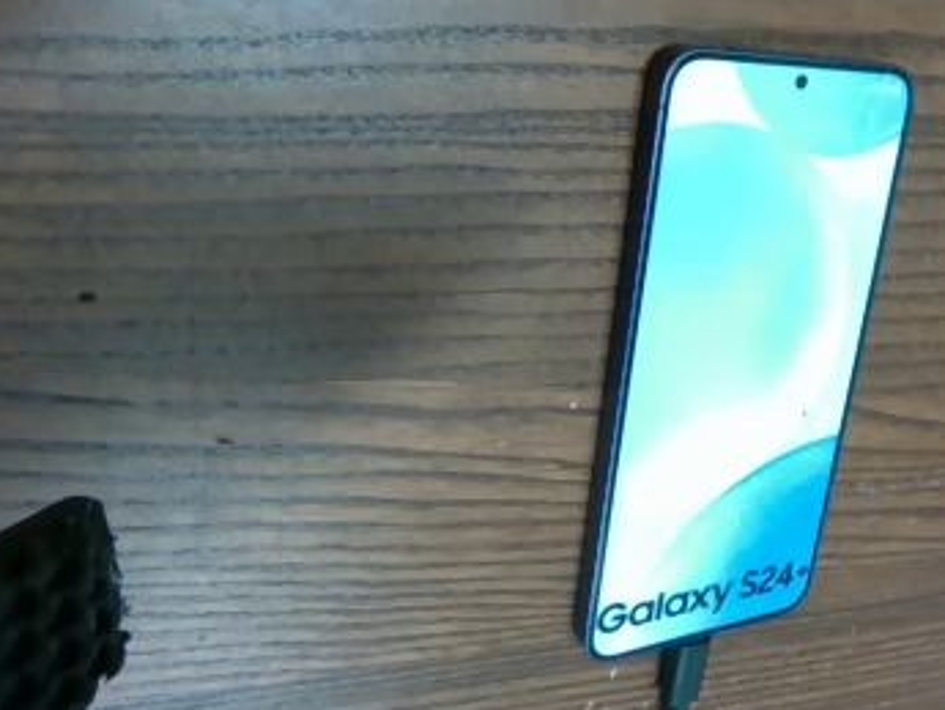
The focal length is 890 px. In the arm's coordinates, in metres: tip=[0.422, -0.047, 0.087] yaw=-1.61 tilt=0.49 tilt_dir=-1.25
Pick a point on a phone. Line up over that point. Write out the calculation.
Phone: pixel (773, 132)
Going straight down, the gripper lands at: (327, 278)
Error right in the image ≈ 0.102 m
Error up in the image ≈ 0.024 m
Image right, in the arm's axes = (cos(yaw), sin(yaw)) = (cos(-1.61), sin(-1.61)) = (-0.039, -0.999)
Image up, in the arm's axes = (-sin(yaw), cos(yaw)) = (0.999, -0.039)
Move = error right × image right + error up × image up = 0.102 × (-0.039, -0.999) + 0.024 × (0.999, -0.039) = (0.020, -0.103) m
New position = tip + move = (0.422, -0.047) + (0.020, -0.103) = (0.442, -0.150) m
Distance to move = √(0.020² + (-0.103)²) = 0.105 m
Lined up before moving (within 0.02 m)? 0.105 ≥ 0.02, so no
